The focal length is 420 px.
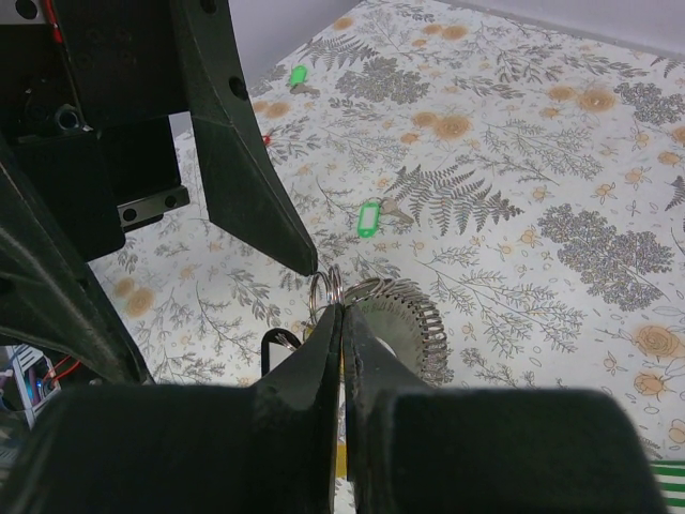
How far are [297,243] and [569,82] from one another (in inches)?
20.85

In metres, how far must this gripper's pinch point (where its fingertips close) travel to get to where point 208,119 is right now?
0.094

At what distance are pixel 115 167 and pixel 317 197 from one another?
14.15 inches

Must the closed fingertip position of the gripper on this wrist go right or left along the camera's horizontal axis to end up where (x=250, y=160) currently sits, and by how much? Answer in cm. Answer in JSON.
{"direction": "left", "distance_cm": 3.6}

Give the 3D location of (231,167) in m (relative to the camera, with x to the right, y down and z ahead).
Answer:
(-0.046, -0.038, 0.168)

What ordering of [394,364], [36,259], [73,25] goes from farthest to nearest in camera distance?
[73,25] > [36,259] > [394,364]

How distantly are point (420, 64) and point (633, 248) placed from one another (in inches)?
15.93

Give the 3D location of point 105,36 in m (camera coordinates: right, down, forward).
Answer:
(-0.086, -0.080, 0.148)

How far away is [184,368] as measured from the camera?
0.445m

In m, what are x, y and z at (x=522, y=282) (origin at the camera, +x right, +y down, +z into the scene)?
(0.169, 0.020, 0.401)

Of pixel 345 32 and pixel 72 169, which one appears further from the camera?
pixel 345 32

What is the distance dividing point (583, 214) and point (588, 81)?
0.707 ft

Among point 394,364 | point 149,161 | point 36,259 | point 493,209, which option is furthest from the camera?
point 493,209

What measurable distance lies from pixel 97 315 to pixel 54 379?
1.534 feet

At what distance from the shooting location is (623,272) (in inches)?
15.02

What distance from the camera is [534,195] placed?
0.451 meters

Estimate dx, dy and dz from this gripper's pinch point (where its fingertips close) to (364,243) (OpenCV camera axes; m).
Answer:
(0.021, -0.039, 0.324)

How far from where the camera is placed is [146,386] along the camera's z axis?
1.40 inches

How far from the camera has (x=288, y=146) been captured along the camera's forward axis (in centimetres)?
60.2

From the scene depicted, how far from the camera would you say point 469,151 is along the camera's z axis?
0.510 m

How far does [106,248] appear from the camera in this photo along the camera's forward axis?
0.571ft

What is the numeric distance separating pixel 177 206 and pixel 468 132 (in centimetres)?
42.4

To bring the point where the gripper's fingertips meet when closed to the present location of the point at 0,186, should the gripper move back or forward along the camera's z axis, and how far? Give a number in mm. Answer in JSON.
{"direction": "back", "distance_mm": 38}

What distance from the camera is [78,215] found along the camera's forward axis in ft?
0.530

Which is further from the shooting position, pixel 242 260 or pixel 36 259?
pixel 242 260

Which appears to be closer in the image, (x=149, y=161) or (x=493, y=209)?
(x=149, y=161)

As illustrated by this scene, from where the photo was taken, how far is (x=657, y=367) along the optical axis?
33.3cm
